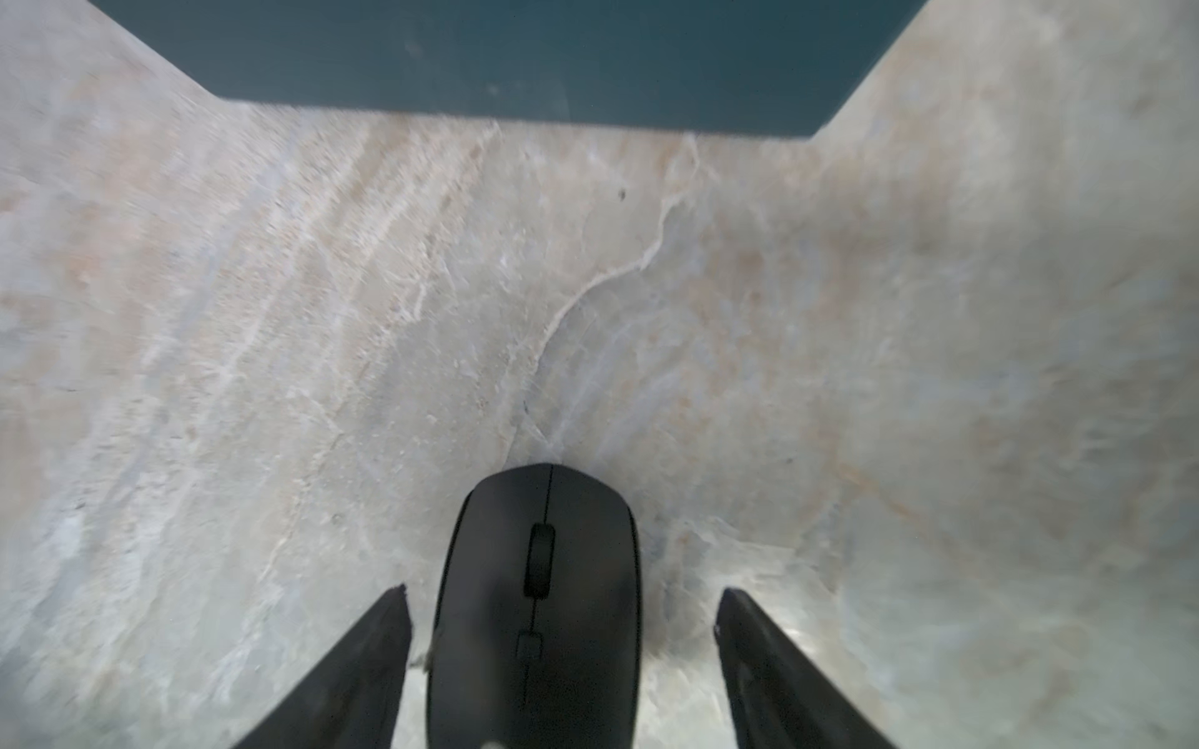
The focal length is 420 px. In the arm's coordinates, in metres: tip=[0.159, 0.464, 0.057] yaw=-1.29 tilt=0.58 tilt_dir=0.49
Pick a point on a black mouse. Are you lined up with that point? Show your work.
Black mouse: at (534, 656)
Where the gripper would land: (586, 586)
Gap right in the picture ≈ -0.013 m
Gap up in the picture ≈ -0.015 m
Picture right, in the arm's axes = (cos(yaw), sin(yaw)) = (cos(-1.29), sin(-1.29)) = (0.277, -0.961)
Picture up, in the arm's axes = (-sin(yaw), cos(yaw)) = (0.961, 0.277)
Move = gap right × picture right + gap up × picture up = -0.013 × (0.277, -0.961) + (-0.015) × (0.961, 0.277) = (-0.018, 0.008) m
Goal = tip + move = (0.159, 0.464) + (-0.018, 0.008) = (0.141, 0.472) m
Length of the move = √((-0.018)² + 0.008²) = 0.01970 m
Lined up (within 0.02 m)? 0.01970 < 0.02, so yes
